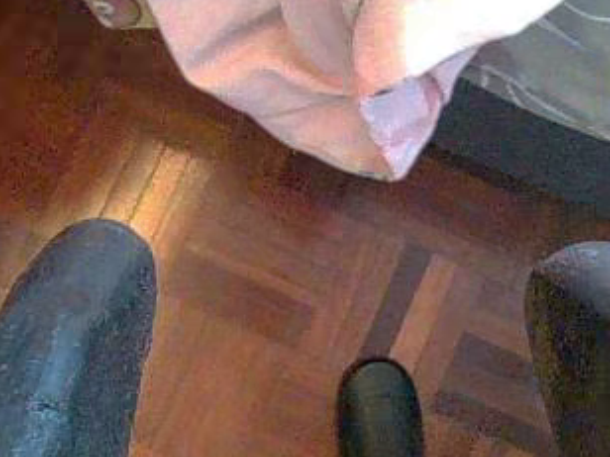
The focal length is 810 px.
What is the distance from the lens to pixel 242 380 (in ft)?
2.309

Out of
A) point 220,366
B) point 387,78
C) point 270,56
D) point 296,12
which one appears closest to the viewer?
point 387,78

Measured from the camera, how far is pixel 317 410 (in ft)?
2.306

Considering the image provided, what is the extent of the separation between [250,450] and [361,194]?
243 mm

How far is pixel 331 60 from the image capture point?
1.200 feet

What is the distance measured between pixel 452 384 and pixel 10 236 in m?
0.411

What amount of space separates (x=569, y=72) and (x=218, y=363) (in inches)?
15.58

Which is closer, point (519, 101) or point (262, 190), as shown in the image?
point (519, 101)

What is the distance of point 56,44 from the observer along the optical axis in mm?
718

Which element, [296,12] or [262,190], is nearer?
[296,12]

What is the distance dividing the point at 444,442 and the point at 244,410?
0.176 metres

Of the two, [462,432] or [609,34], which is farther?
[462,432]

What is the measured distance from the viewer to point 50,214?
2.348 feet

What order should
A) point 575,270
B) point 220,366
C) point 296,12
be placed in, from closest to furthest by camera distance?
point 575,270 → point 296,12 → point 220,366

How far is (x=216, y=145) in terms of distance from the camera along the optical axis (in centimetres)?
71.7

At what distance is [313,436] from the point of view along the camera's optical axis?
70.1 cm

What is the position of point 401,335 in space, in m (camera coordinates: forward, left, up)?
(0.708, -0.082, -0.094)

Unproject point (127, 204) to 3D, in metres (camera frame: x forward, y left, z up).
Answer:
(0.713, 0.159, 0.021)

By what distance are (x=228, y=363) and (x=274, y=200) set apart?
148mm

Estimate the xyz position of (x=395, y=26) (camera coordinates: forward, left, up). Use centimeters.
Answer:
(28.6, -3.1, 7.1)

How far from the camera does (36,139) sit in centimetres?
71.6

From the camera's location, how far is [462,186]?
71.8cm
